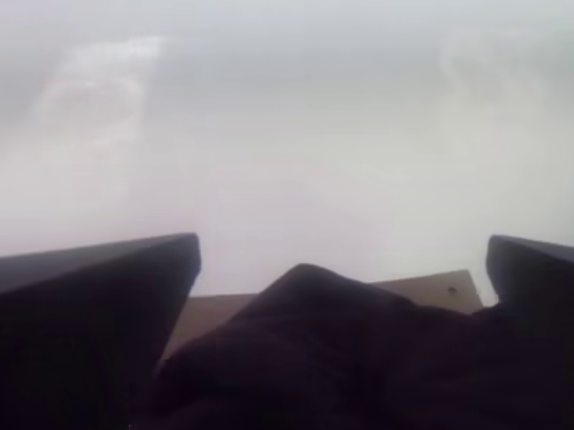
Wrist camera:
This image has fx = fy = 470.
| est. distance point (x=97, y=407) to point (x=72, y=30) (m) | 0.339 |
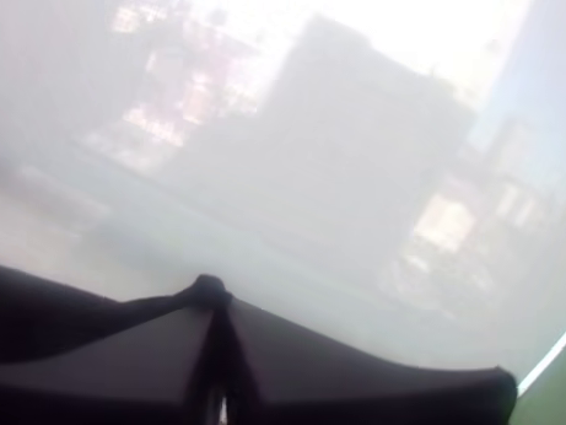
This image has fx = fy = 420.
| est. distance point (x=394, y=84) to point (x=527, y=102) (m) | 0.202 |
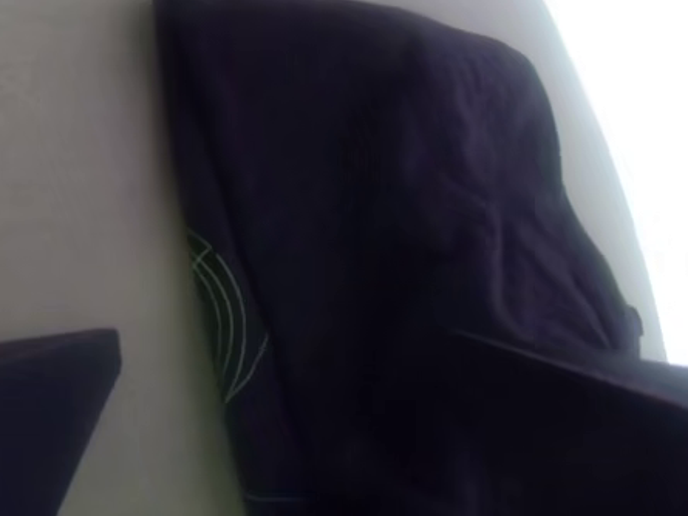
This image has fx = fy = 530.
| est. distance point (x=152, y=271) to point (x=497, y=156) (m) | 0.127 |
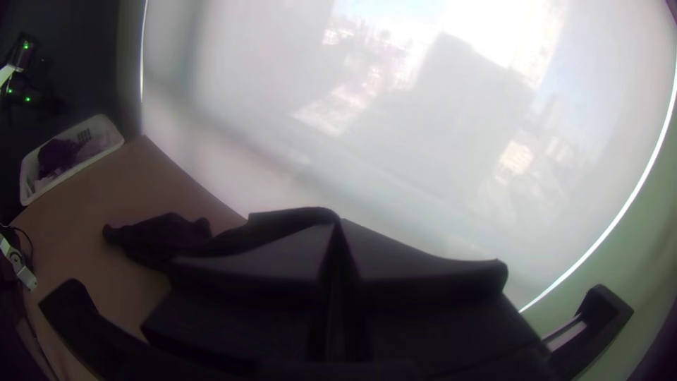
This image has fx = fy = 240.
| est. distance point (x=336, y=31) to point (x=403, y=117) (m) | 0.227 |
